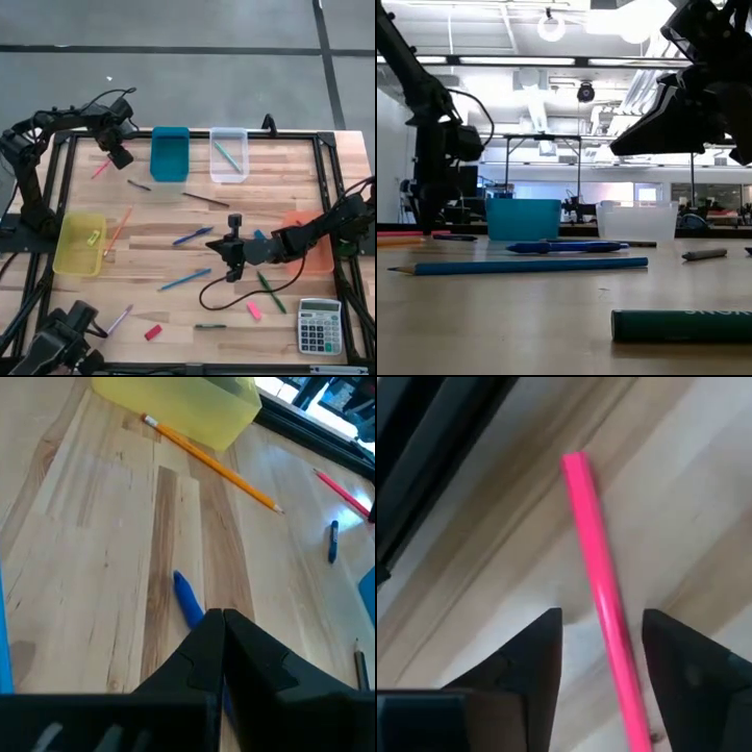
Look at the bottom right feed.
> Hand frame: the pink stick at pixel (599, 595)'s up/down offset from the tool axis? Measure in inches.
up by 0.4 inches
